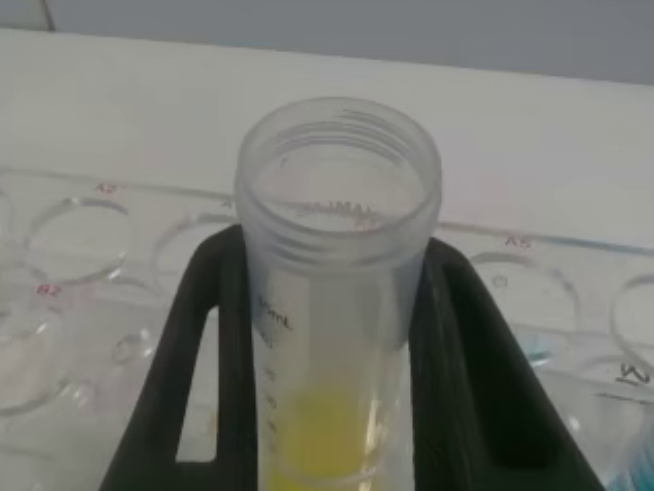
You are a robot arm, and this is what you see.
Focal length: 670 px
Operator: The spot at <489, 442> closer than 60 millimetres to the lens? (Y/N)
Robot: N
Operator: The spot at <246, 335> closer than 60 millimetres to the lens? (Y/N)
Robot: N
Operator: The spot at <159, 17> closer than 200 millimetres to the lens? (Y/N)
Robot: N
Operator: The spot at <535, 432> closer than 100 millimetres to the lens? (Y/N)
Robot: Y
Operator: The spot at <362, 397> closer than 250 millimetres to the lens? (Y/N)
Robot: Y
